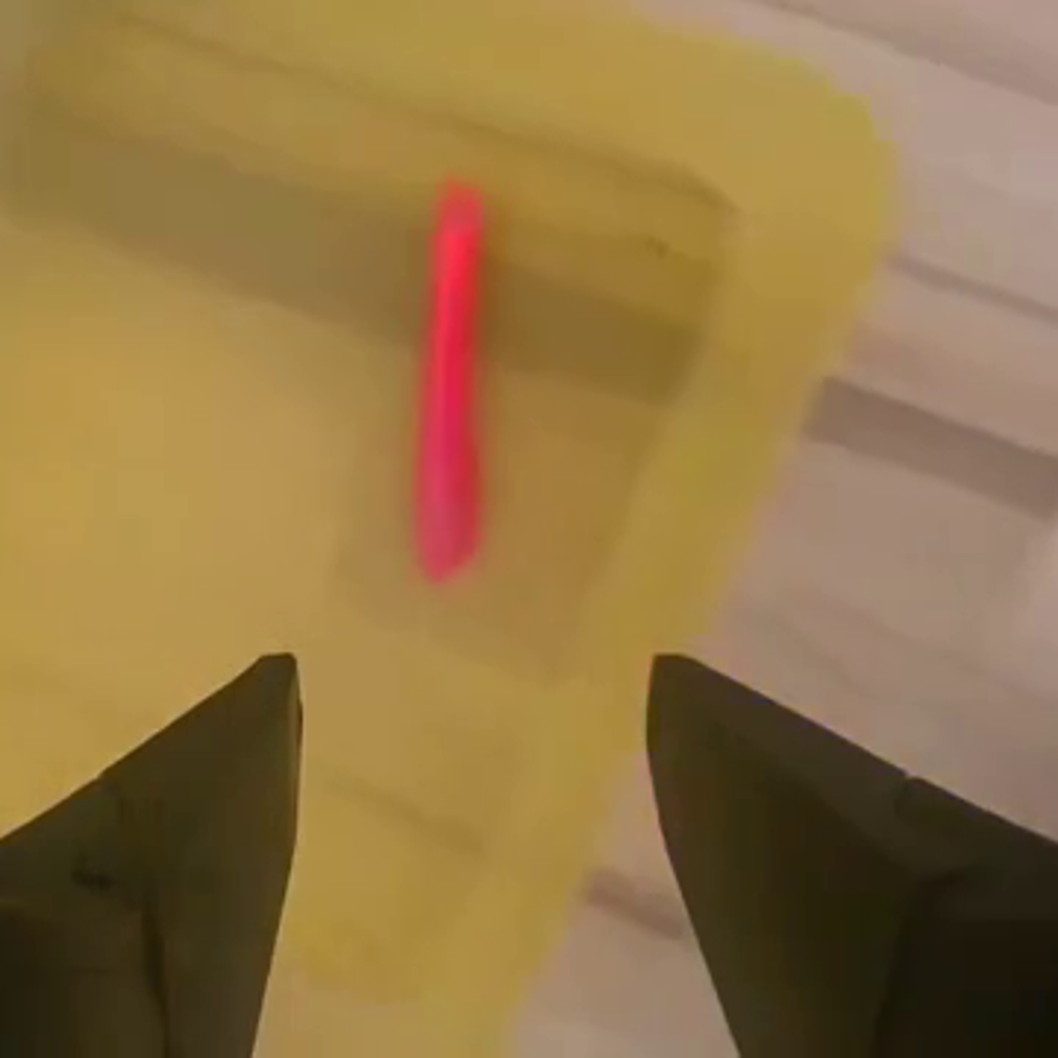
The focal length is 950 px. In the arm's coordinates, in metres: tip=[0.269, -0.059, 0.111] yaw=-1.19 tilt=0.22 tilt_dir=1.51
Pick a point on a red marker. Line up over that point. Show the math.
Red marker: at (448, 439)
Where the gripper would land: (536, 480)
Offset right in the image ≈ -0.021 m
Offset up in the image ≈ 0.010 m
Image right, in the arm's axes = (cos(yaw), sin(yaw)) = (cos(-1.19), sin(-1.19)) = (0.372, -0.928)
Image up, in the arm's axes = (-sin(yaw), cos(yaw)) = (0.928, 0.372)
Move = offset right · image right + offset up · image up = -0.021 · (0.372, -0.928) + 0.010 · (0.928, 0.372) = (0.001, 0.023) m
New position = tip + move = (0.269, -0.059) + (0.001, 0.023) = (0.270, -0.036) m
Distance to move = √(0.001² + 0.023²) = 0.023 m
Lined up to begin with (within 0.02 m)? 0.023 ≥ 0.02, so no
